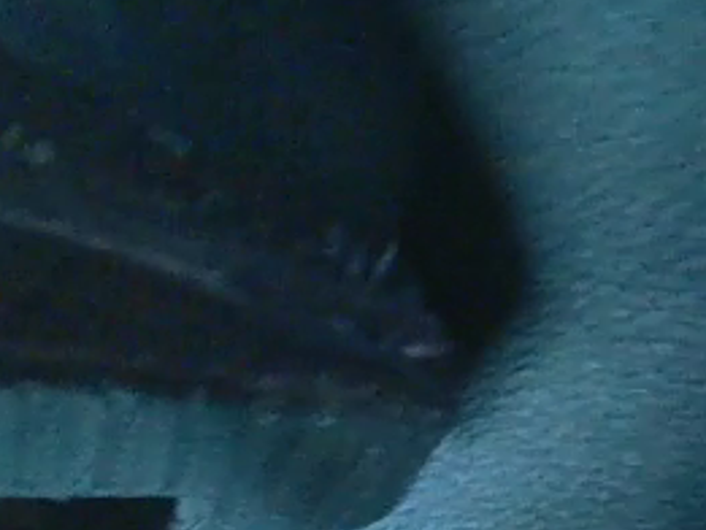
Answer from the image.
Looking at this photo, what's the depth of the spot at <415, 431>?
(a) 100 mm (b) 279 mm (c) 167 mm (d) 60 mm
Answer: d
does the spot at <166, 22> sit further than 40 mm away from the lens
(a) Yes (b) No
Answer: a
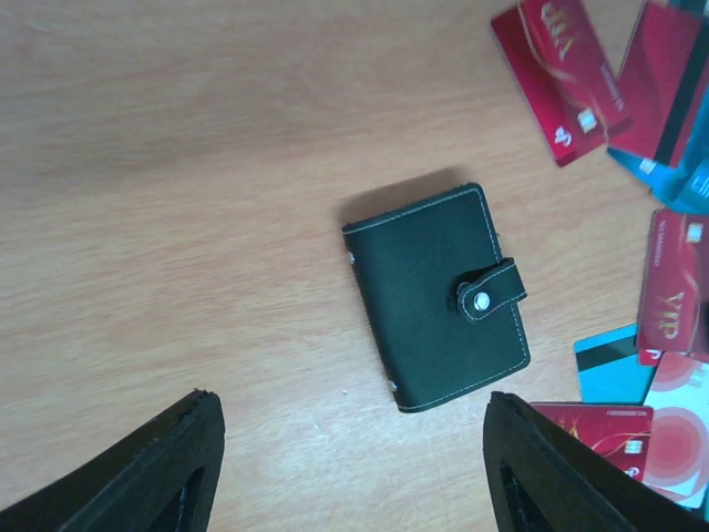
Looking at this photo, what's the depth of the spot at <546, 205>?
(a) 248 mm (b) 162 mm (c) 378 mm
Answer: a
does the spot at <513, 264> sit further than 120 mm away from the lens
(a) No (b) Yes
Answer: b
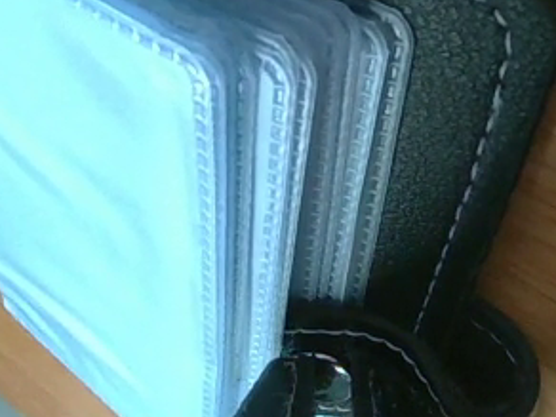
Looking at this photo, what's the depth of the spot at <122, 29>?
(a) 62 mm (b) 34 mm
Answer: a
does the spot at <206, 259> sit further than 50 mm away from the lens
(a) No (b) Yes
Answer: b
